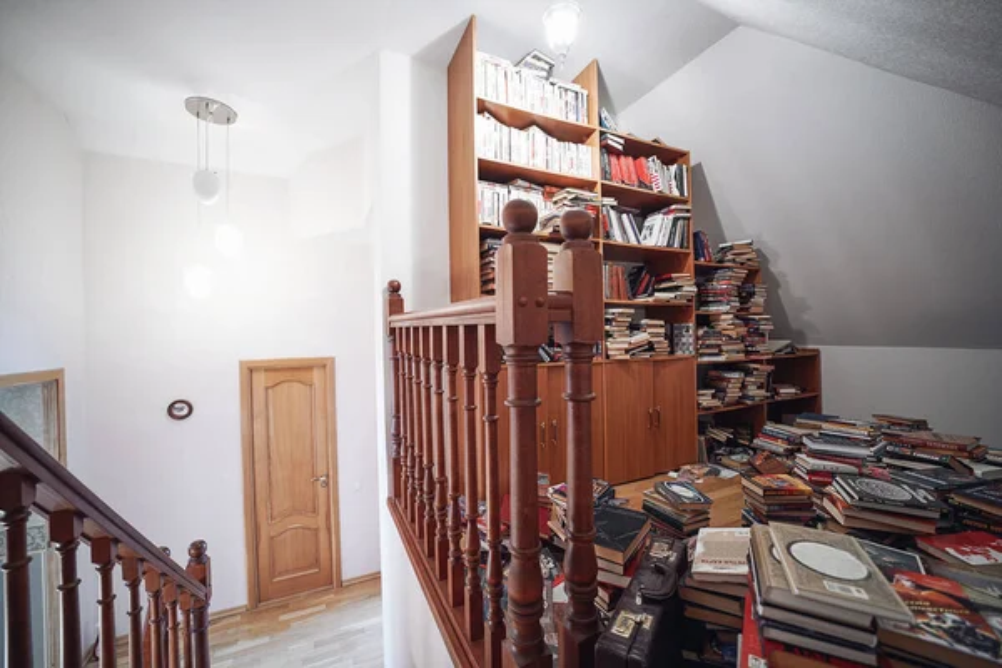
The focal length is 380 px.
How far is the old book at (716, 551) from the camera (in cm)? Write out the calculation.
Endpoints: (691, 555), (748, 555)
True size ≈ 13.2 cm
Size in the image = 748 − 691 = 57 px
Distance = focal length × true size / size in the image = 380 × 13.2 / 57 = 88.0 cm
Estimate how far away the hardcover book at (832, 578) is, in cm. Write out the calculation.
Endpoints: (769, 523), (913, 619)
True size ≈ 28.2 cm
Size in the image = √((913 − 769)² + (619 − 523)²) = 173 px
Distance = focal length × true size / size in the image = 380 × 28.2 / 173 = 61.9 cm
